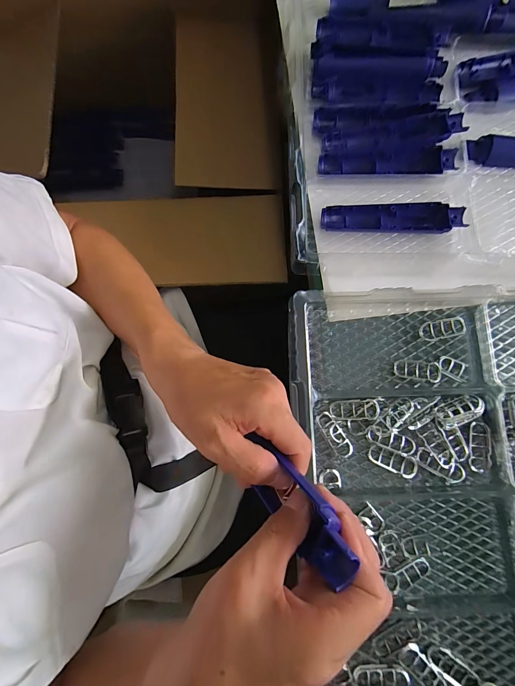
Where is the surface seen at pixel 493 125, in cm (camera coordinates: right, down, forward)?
(30.9, -28.5, 42.8)

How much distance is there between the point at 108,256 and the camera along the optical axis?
0.336 meters

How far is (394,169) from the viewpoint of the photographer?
0.409 m

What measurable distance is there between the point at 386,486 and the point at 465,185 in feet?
1.227

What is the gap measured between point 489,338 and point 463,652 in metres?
0.326

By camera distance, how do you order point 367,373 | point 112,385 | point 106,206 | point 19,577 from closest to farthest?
point 19,577
point 112,385
point 367,373
point 106,206

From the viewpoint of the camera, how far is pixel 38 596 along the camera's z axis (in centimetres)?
21.6

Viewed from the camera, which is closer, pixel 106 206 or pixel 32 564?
pixel 32 564

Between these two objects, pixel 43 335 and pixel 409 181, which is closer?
pixel 43 335

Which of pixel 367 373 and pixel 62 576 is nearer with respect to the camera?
pixel 62 576

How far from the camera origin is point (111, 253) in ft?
1.115

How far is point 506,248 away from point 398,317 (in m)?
0.159

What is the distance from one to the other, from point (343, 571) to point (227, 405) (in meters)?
0.119

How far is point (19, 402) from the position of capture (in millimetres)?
245

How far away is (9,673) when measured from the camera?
0.609 feet

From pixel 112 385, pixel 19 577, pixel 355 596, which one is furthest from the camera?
pixel 112 385

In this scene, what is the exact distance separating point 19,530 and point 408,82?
0.618 meters

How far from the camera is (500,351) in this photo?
380 millimetres

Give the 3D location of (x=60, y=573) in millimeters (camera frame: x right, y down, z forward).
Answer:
(-140, 164, 232)

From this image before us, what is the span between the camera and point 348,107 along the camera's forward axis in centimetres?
41.6

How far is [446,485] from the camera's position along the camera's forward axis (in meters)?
0.350

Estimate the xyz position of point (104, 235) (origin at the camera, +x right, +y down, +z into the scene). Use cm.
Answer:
(-16.5, -11.6, 35.3)

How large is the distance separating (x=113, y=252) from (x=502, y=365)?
451mm
